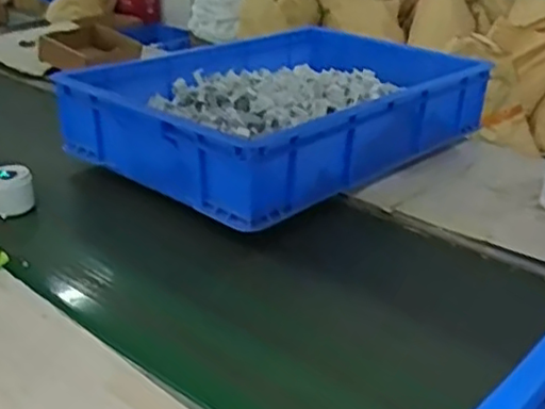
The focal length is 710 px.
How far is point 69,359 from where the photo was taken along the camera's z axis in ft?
2.185

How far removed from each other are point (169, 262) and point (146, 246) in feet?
0.154

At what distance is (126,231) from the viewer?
107.7cm

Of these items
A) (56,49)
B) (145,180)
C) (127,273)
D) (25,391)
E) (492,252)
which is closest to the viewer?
(25,391)

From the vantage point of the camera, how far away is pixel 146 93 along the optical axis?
1.111 m

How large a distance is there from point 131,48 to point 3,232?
2.005 ft

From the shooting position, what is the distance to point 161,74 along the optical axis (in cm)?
113.5

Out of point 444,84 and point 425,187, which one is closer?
point 425,187

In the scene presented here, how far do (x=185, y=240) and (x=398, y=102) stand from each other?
388 millimetres

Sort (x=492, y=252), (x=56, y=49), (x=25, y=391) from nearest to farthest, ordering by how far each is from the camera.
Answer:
(x=25, y=391) → (x=492, y=252) → (x=56, y=49)

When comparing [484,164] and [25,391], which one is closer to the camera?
[25,391]

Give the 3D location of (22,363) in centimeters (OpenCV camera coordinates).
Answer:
(-23.2, 14.8, 67.2)

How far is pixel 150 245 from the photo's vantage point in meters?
1.097

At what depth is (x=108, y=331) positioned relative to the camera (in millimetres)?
1147

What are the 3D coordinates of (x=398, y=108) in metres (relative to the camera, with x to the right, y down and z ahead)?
(0.180, -0.138, 1.005)

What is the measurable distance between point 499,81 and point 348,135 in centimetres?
205.6

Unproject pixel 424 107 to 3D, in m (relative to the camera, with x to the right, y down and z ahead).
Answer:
(0.229, -0.147, 1.062)

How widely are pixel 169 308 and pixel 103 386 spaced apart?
1.555 feet

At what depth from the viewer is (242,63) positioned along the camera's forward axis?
127.0 centimetres

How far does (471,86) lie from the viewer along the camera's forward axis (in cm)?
115.8

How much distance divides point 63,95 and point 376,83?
464 millimetres

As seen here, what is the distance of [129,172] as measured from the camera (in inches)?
39.38
